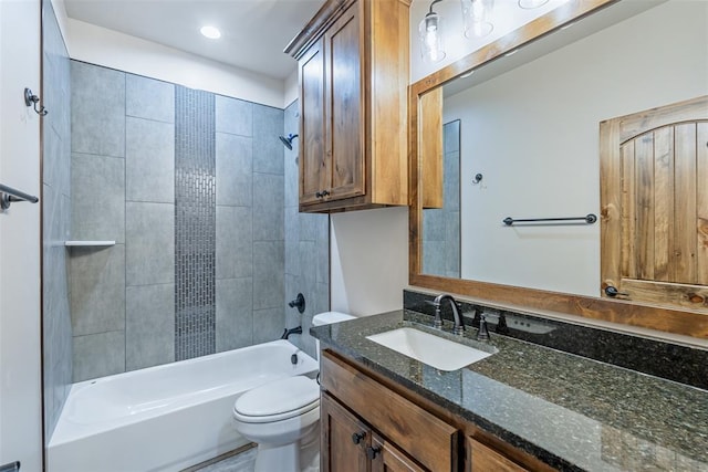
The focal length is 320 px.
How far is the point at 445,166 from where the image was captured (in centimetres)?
148

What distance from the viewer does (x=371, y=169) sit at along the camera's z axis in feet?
4.74

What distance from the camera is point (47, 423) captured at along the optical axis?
1.49 metres

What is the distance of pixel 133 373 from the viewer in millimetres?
2262

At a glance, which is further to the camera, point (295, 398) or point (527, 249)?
point (295, 398)

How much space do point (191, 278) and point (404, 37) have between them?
86.2 inches

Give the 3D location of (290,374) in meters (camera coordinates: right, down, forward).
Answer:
(-0.51, 1.11, 2.61)

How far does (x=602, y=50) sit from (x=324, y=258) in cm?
183

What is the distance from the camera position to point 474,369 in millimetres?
889

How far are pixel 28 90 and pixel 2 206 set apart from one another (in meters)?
0.54

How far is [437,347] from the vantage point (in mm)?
1233

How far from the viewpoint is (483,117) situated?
1.34 m

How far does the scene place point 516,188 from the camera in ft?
4.03

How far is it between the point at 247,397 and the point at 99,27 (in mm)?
2572

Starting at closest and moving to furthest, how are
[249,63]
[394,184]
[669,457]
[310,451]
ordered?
1. [669,457]
2. [394,184]
3. [310,451]
4. [249,63]

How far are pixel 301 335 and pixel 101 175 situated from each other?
6.07 ft

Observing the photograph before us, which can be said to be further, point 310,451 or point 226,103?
point 226,103

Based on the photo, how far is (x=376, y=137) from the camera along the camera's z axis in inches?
57.5

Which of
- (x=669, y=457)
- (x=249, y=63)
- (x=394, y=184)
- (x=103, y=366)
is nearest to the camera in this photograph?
(x=669, y=457)

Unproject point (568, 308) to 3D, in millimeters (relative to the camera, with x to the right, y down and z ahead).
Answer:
(673, 230, 1021)

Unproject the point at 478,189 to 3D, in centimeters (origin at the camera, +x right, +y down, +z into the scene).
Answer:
(52, -20, 136)

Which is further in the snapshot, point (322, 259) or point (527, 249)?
point (322, 259)

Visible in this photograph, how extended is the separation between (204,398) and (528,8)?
2531 mm
